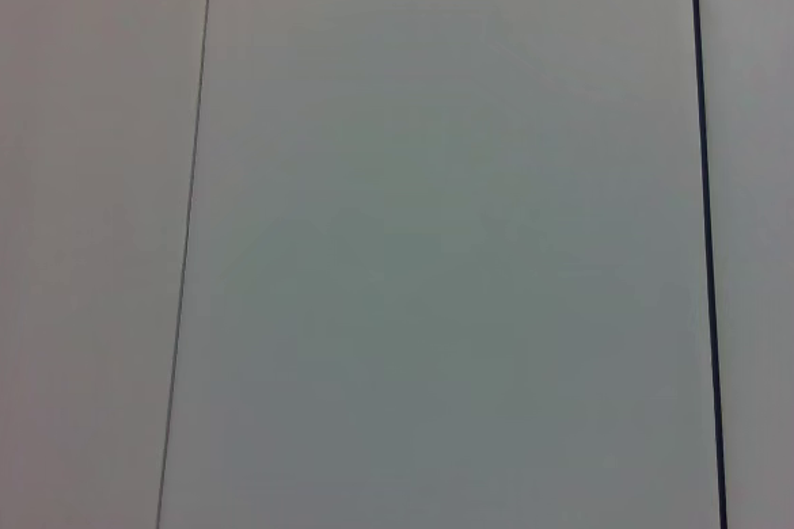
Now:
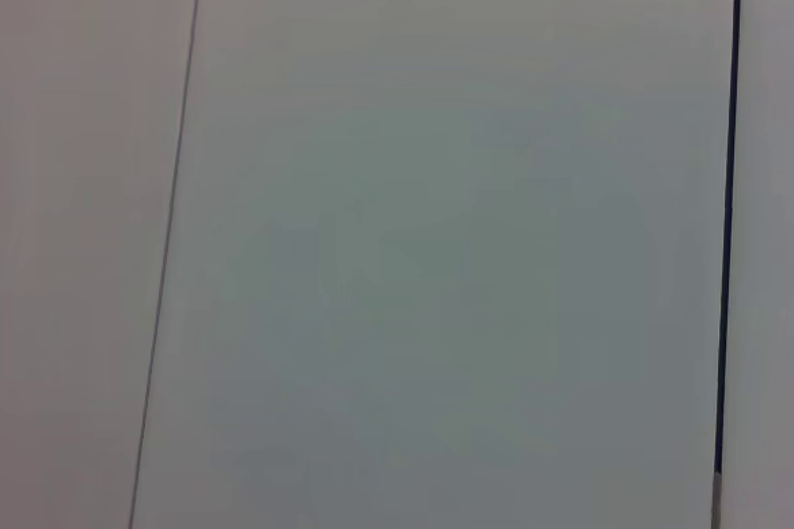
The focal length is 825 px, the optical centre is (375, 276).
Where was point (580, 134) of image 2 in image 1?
[564, 247]
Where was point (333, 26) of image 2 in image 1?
[326, 155]
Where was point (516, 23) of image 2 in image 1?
[497, 146]
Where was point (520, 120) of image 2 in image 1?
[507, 235]
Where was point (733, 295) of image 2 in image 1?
[723, 394]
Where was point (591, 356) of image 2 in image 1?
[592, 459]
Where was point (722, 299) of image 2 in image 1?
[713, 398]
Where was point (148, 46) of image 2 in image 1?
[151, 180]
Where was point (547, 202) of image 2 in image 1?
[538, 312]
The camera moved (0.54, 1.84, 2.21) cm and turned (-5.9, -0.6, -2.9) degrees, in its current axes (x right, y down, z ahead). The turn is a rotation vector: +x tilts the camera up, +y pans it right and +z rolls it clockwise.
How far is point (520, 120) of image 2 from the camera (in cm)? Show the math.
Match in image 1: (507, 235)
Lens distortion: small
Corrected for the turn = (507, 235) rotated by (5.9, 0.6, 2.9) degrees = (521, 156)
Disparity in y = 156 - 120 = 36 px
Pixels from centre = 156 - 276 = -120 px
Depth = (focal length * move down - pixels from centre * move ahead) / disparity = (825 * 1.84 - (-120) * 2.21) / 36 = (1518 - (-265.2)) / 36 = 1783.2 / 36 = 49.5 cm
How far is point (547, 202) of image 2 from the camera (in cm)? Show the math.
Match in image 1: (538, 312)
Lens distortion: small
Corrected for the turn = (538, 312) rotated by (5.9, 0.6, 2.9) degrees = (547, 235)
Disparity in y = 235 - 202 = 33 px
Pixels from centre = 235 - 276 = -41 px
Depth = (focal length * move down - pixels from centre * move ahead) / disparity = (825 * 1.84 - (-41) * 2.21) / 33 = (1518 - (-90.61)) / 33 = 1608.61 / 33 = 48.7 cm
